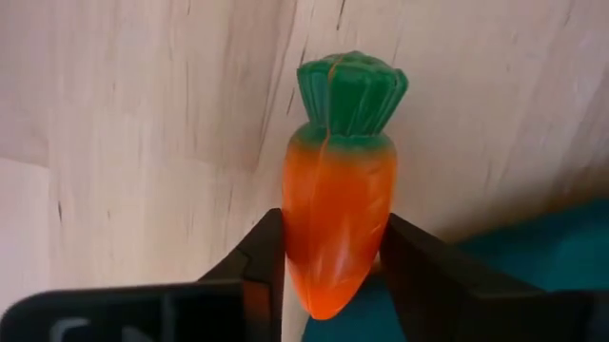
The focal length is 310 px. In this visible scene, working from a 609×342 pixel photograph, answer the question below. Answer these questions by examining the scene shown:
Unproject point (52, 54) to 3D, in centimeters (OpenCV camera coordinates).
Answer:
(-10.1, -4.8, 12.4)

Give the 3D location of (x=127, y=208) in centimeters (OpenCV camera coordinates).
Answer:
(-7.7, 1.5, 13.5)

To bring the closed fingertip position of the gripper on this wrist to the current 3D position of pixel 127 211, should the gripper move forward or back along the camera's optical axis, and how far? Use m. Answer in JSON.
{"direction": "forward", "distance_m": 0.026}

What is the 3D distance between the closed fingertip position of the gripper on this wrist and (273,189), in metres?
0.030

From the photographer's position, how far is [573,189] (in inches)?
4.43

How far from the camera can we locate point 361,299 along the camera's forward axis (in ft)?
0.407

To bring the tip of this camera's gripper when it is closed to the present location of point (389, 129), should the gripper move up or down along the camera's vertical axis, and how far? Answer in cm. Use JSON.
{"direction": "up", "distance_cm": 3.5}

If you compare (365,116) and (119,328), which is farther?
(365,116)

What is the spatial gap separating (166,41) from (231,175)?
0.057 meters

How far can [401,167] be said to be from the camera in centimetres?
11.8

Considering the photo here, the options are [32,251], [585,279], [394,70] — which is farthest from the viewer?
[32,251]

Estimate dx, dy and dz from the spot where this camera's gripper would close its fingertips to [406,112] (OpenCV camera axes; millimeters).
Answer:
(28, -41, 5)

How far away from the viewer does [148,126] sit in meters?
0.126

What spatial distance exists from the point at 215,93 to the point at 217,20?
0.027 metres

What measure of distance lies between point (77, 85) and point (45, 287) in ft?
0.329

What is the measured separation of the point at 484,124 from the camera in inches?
4.39

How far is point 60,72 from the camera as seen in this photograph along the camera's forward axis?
0.126m

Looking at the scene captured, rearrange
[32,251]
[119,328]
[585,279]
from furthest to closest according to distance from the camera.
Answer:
[32,251] → [585,279] → [119,328]

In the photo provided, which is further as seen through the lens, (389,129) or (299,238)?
(389,129)

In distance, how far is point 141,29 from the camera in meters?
0.118

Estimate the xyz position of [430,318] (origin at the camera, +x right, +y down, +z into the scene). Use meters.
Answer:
(0.030, 0.034, 0.072)

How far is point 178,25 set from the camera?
0.382 feet

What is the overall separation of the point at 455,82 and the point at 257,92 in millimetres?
72

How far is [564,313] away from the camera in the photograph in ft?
0.133

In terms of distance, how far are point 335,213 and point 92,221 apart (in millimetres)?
117

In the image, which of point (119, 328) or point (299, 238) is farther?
point (299, 238)

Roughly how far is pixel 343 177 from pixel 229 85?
0.064 m
